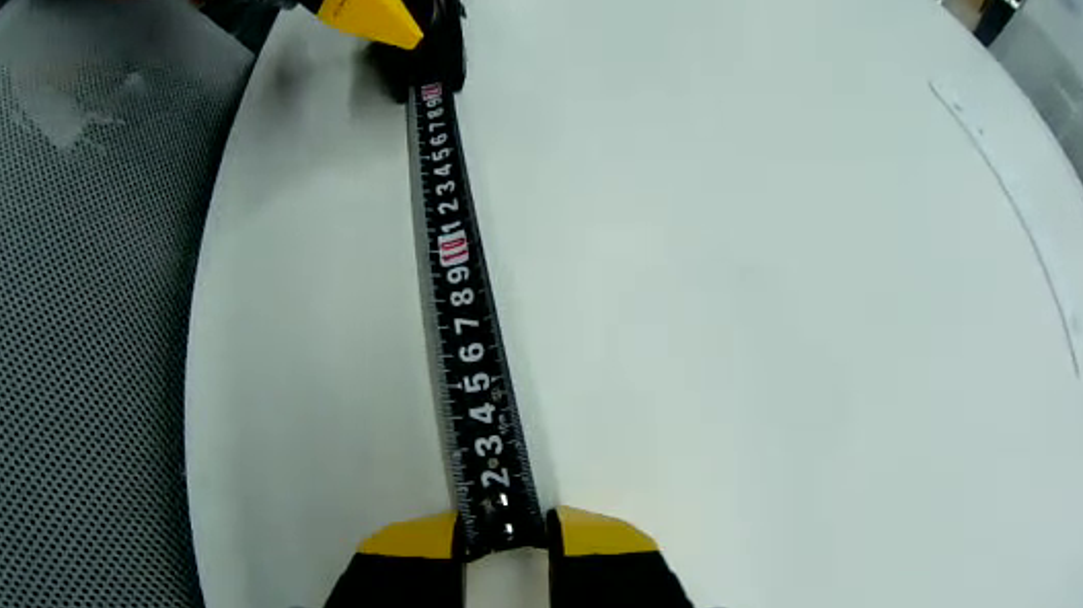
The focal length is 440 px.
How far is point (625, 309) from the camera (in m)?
0.154
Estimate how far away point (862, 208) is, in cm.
16.6
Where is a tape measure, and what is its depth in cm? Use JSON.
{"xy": [500, 516], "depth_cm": 10.7}
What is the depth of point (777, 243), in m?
0.161
